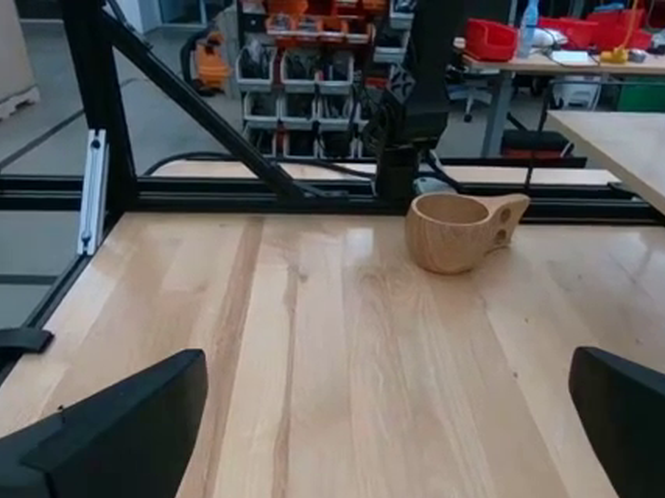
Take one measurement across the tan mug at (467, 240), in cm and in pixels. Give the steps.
Real size ~ 8.5 cm
Edge pixels: (467, 196), (467, 270)
Size in the image = 270 - 196 = 74 px
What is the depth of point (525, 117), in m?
4.00
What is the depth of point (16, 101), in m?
3.58
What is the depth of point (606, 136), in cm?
51.3
